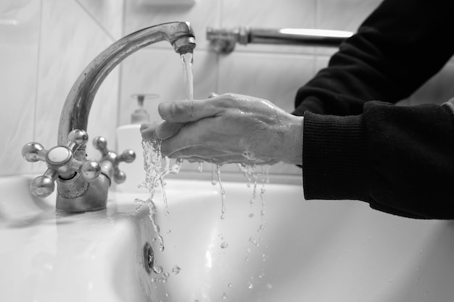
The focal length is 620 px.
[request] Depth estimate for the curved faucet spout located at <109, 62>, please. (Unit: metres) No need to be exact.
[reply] That's 0.68 m.
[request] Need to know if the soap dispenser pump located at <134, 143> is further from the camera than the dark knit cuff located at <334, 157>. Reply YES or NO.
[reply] YES
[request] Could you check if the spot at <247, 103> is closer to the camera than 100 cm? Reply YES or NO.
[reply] YES
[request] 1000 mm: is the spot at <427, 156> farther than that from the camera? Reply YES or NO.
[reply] NO
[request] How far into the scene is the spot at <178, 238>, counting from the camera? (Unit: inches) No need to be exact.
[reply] Around 32 in.
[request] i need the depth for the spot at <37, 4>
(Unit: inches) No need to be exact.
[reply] Looks like 29 in.
